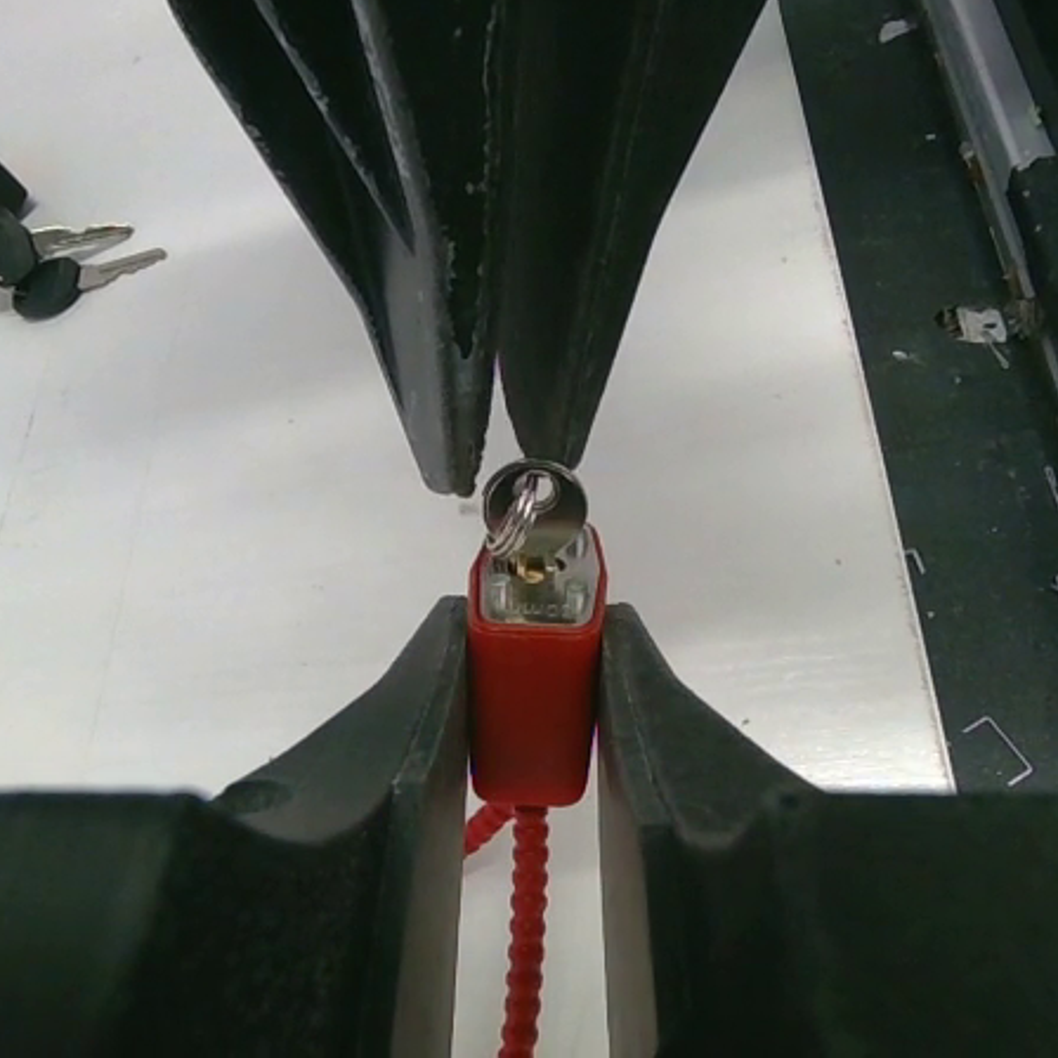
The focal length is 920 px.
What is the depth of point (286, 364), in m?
0.257
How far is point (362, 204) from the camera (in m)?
0.119
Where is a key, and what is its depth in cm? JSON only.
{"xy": [57, 284], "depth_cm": 29.7}
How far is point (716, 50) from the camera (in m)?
0.096
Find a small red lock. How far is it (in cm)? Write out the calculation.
Position in the image: (534, 619)
Edges: (471, 667), (598, 667)
Span in pixels = 598 - 471 = 127 px
Physical span ~ 1.6 cm
Depth = focal length * physical span / span in pixels = 920 * 1.6 / 127 = 11.6 cm
